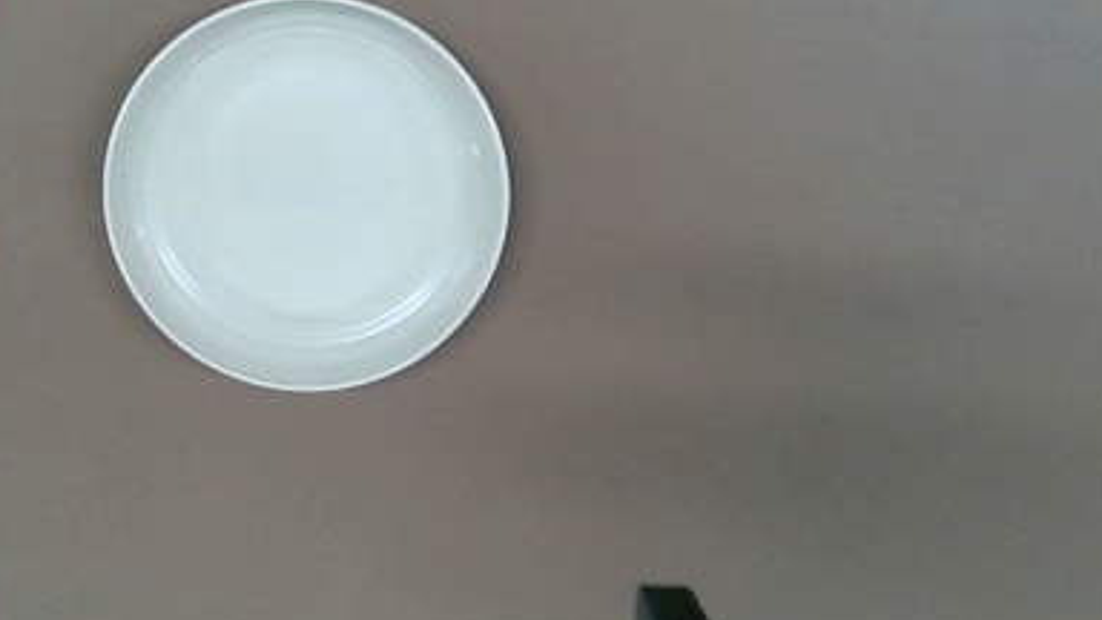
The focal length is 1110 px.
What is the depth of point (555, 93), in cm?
55.9
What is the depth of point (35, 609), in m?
0.621
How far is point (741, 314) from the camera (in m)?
0.583
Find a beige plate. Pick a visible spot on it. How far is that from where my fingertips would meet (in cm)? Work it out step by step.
Where the fingertips would meet: at (318, 609), depth ≈ 16.4 cm
Beige plate: at (302, 188), depth ≈ 56.5 cm
Ahead = object depth - fingertip depth = 56.5 - 16.4 = 40.1 cm
Right of the fingertips ≈ -3.4 cm
Down from the fingertips ≈ -6.9 cm
Total distance = √(ahead² + right² + down²) = √(40.1² + (-3.4)² + (-6.9)²) = 40.8 cm
